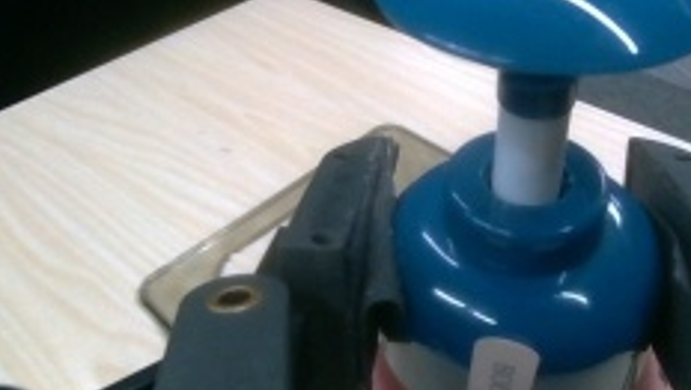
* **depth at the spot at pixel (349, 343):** 70 millimeters.
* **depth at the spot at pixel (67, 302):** 396 millimeters.
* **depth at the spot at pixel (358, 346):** 72 millimeters.
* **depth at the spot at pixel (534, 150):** 62 millimeters.
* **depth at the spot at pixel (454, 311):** 68 millimeters.
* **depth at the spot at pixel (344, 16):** 616 millimeters.
